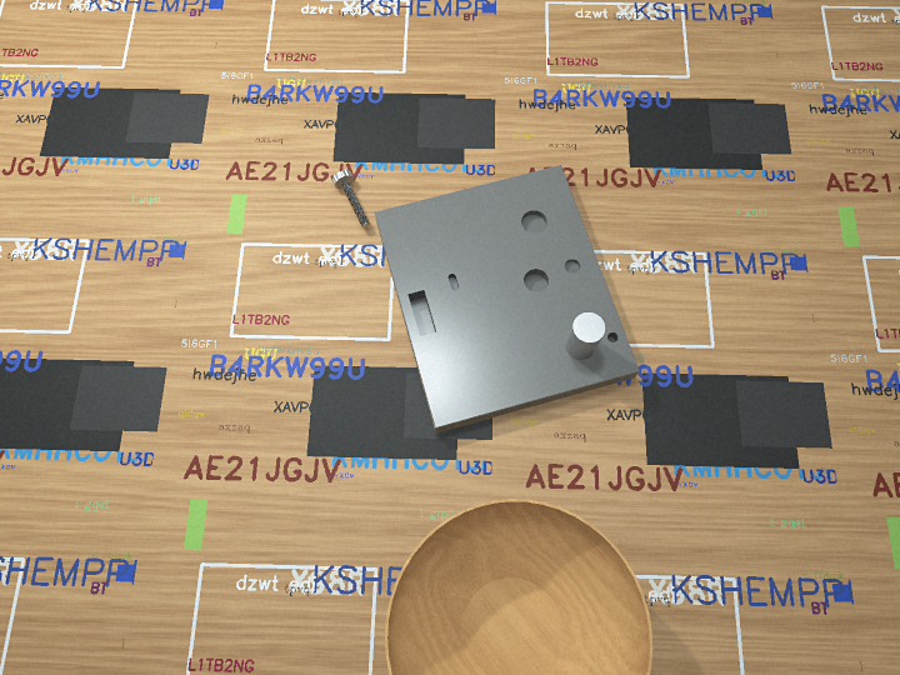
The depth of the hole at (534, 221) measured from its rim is 0.6cm.
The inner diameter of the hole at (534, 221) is 1.7cm.
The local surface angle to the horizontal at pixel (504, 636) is 0°.
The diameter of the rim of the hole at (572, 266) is 1.0cm.
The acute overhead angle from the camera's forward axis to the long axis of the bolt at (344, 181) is 24°.
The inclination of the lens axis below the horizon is 71°.
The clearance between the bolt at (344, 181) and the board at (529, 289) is 0.5cm.
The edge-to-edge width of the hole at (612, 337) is 0.7cm.
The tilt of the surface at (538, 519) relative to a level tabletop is 59°.
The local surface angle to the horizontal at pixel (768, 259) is 0°.
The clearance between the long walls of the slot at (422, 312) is 1.1cm.
